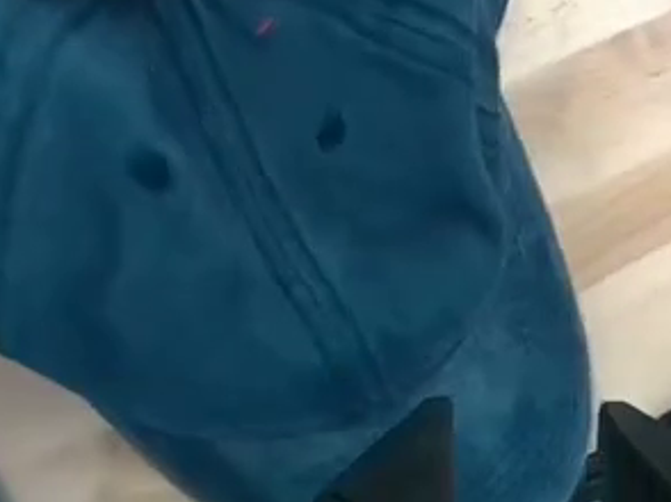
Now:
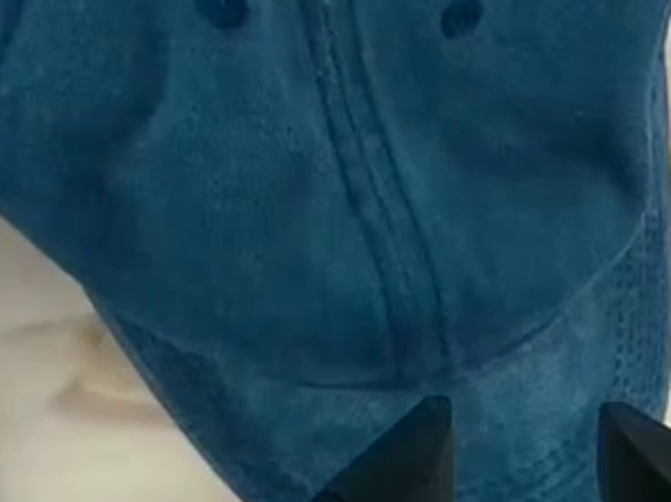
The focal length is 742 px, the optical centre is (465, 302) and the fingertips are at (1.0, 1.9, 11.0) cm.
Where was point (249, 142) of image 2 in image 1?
[196, 265]
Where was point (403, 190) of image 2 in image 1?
[321, 273]
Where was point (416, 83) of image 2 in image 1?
[309, 191]
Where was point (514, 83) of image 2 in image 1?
[382, 174]
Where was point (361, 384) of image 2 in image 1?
[322, 427]
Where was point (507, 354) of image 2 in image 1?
[434, 376]
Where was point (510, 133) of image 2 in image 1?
[389, 211]
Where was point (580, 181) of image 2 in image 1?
[452, 232]
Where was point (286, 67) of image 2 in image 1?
[210, 205]
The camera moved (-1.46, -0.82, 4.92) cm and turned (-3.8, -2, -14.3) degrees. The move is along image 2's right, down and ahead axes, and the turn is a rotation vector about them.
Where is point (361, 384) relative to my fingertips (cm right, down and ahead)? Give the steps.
In image 1: (322, 427)
Lens distortion: small
Without the rotation = (322, 427) rotated by (3.8, 2, 14.3) degrees = (329, 341)
Parallax in y = 341 - 384 = -43 px
Pixels from centre = 341 - 302 = 39 px
Depth = (focal length × move down - pixels from centre × move ahead) / parallax = (742 × (-0.82) - 39 × 4.92) / (-43) = (-608.44 - 191.88) / (-43) = -800.32 / (-43) = 18.6 cm
Right of the camera = (x - centre x) × depth / focal length = (361 - 465) × 18.6 / 742 = -2.6 cm
Down from the camera = (y - centre y) × depth / focal length = (384 - 302) × 18.6 / 742 = 2.1 cm
Offset = (right, down, depth) - fingertips = (-2.6, 2.1, 18.6) - (1.0, 1.9, 11.0) = (-3.6, 0.2, 7.6) cm
Would the fingertips close on that exact spot? no
